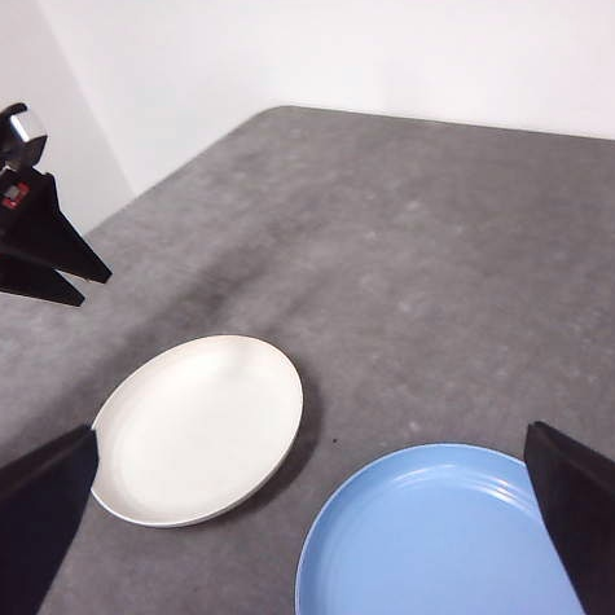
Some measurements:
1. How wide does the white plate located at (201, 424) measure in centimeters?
19.8 cm
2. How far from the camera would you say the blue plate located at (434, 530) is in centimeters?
41.2 cm
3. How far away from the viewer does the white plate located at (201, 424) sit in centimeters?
53.7 cm
